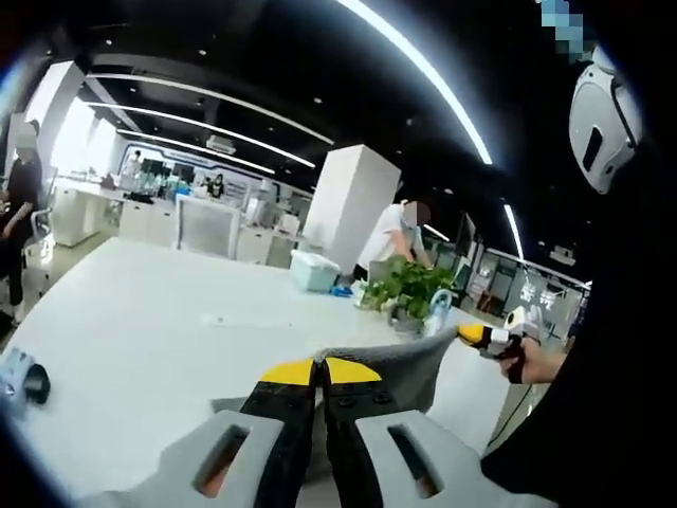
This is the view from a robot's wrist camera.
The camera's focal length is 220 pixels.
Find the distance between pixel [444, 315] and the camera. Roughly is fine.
Looks like 824 mm.
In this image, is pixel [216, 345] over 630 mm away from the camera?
no
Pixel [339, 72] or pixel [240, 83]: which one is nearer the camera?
It looks like pixel [339, 72] is nearer.
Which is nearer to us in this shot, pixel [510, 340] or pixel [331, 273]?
The closer one is pixel [510, 340].
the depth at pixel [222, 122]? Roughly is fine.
About 3782 mm from the camera.
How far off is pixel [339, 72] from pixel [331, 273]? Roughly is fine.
~2350 mm
